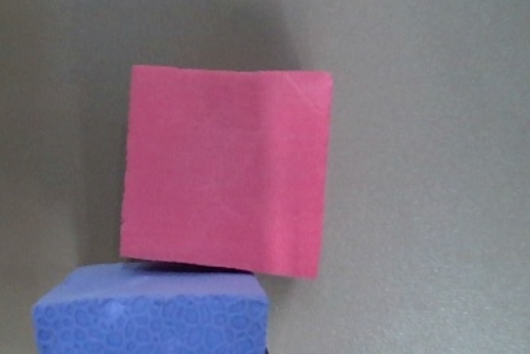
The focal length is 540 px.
If pixel rows were numbered from the bottom of the photo upward, which of the purple block at (153, 351) or the textured pink foam cube at (227, 145) would sit on a lower-numbered row?
the purple block

If this photo were flipped upside down, would the textured pink foam cube at (227, 145) appear below the purple block at (153, 351)?
yes

